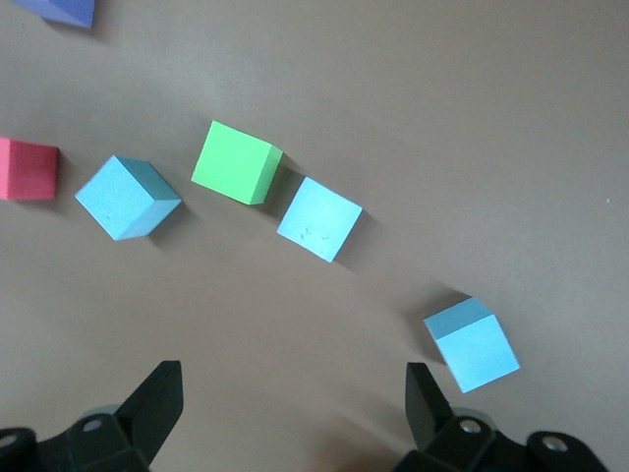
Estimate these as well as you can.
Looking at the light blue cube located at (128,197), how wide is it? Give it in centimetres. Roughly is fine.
I'd say 8 cm.
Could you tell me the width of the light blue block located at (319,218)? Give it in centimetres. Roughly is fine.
Roughly 6 cm.
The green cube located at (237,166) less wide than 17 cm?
Yes.
